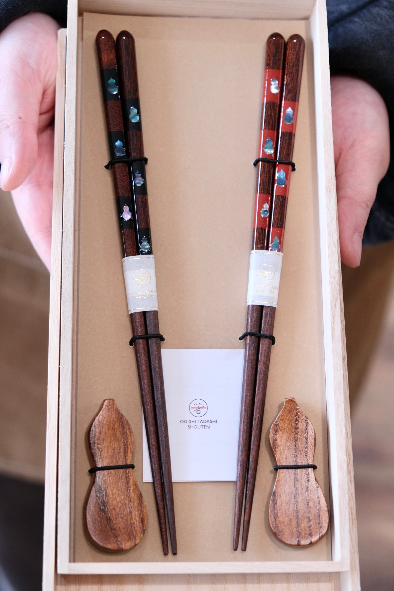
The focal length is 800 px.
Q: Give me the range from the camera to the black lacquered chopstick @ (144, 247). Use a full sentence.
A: From the viewpoint of this photo, the black lacquered chopstick @ (144, 247) is 34.5cm away.
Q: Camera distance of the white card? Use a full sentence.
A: Seen from the camera, the white card lies at a depth of 34.0cm.
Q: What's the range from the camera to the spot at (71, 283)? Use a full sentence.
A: In this image, the depth of the spot at (71, 283) is roughly 33.2cm.
